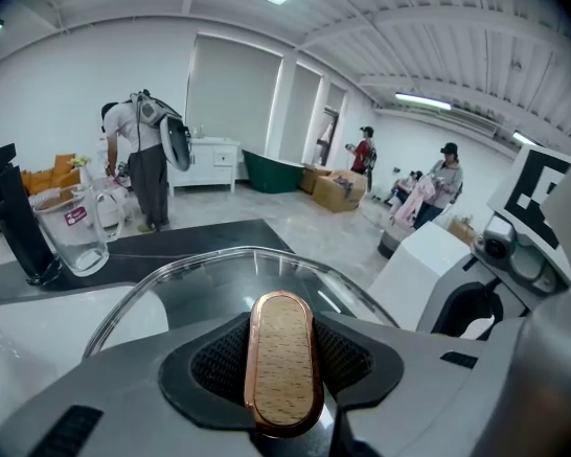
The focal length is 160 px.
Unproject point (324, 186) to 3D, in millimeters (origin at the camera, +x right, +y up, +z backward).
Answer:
(670, 717, -2641)

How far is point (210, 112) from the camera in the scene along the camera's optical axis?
209.3 cm

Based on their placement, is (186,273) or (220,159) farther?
(220,159)

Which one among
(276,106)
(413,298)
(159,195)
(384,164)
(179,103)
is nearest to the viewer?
(413,298)

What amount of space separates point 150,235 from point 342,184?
2646mm

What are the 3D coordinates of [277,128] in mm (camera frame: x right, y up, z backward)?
(-137, 1949, -2799)

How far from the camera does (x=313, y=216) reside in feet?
7.355

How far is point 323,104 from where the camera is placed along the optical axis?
2.974 meters

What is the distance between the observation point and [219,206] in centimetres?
194.7

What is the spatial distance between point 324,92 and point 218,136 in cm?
246.7

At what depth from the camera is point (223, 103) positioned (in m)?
2.111

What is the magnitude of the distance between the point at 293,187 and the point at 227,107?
1.847 m

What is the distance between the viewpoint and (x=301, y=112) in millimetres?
2924

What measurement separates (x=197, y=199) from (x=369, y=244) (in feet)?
7.877

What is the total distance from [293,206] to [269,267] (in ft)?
7.392

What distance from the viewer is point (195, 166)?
192.8 centimetres

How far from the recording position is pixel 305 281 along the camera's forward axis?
0.682 ft

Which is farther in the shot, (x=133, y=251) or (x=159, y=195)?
(x=159, y=195)

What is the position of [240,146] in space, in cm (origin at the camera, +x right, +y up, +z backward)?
(-82.3, 151.4, -268.8)

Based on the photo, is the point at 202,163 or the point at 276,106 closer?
the point at 202,163

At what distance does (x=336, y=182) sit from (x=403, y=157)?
9.181 ft

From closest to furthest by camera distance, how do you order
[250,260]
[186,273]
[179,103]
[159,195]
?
1. [186,273]
2. [250,260]
3. [159,195]
4. [179,103]

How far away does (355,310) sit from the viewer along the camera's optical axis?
17.2 cm
